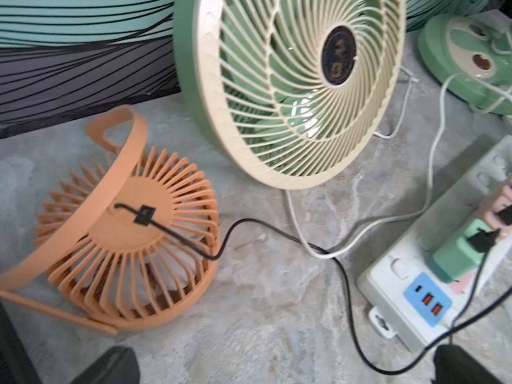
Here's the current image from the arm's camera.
### How far must the end effector move forward until its tips are level with the white power strip seen at [401, 269]?
A) 35 cm
B) 10 cm
C) 15 cm
D) 23 cm
C) 15 cm

### The white power strip seen at [401, 269], left or right of the fingertips, and how much?
A) right by 10 cm
B) left by 10 cm
A) right by 10 cm

